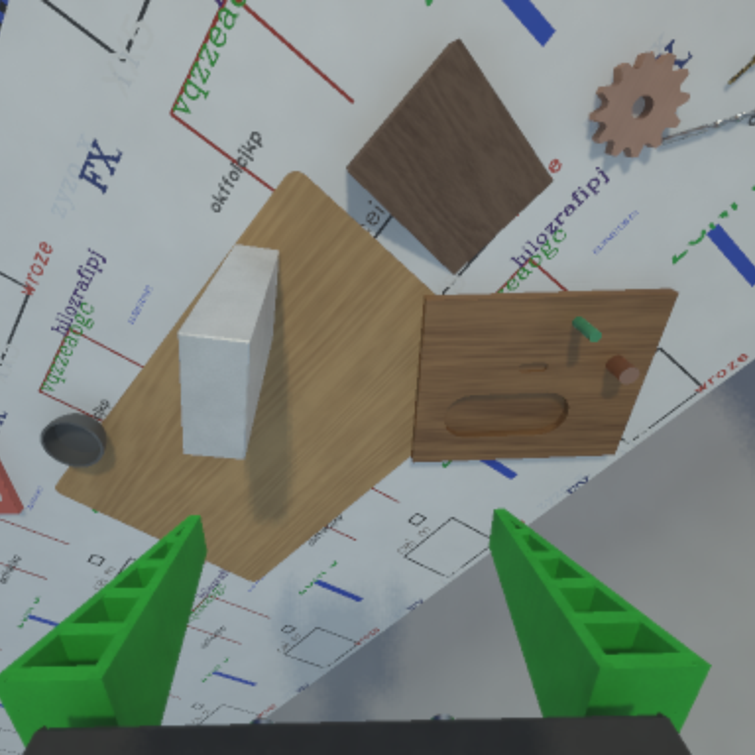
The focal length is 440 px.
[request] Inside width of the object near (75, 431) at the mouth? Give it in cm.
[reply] 4.8 centimeters
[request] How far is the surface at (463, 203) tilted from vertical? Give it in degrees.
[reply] 77°
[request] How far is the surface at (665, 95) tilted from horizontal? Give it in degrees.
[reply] 0°
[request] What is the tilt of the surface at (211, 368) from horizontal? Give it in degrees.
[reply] 0°
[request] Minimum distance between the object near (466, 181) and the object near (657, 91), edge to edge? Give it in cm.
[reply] 3.3 centimeters
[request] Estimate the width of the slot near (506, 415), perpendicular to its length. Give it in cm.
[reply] 4.9 centimeters
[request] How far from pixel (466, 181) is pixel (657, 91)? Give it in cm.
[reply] 12.8 centimeters
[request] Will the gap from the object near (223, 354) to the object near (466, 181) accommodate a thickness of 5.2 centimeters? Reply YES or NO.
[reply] YES
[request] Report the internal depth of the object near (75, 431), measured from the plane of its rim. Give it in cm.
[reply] 1.5 centimeters
